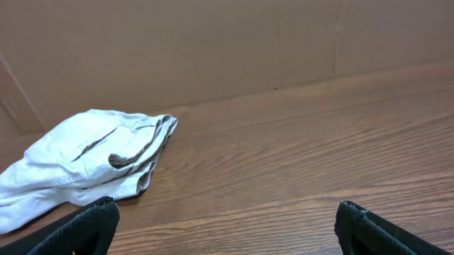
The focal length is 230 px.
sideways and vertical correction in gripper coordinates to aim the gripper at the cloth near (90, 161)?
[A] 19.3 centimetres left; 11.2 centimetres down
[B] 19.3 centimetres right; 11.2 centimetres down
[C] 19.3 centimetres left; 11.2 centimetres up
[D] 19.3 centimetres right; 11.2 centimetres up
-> [A]
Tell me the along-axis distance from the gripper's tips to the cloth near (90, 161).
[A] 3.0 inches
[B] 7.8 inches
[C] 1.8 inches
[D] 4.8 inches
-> [B]
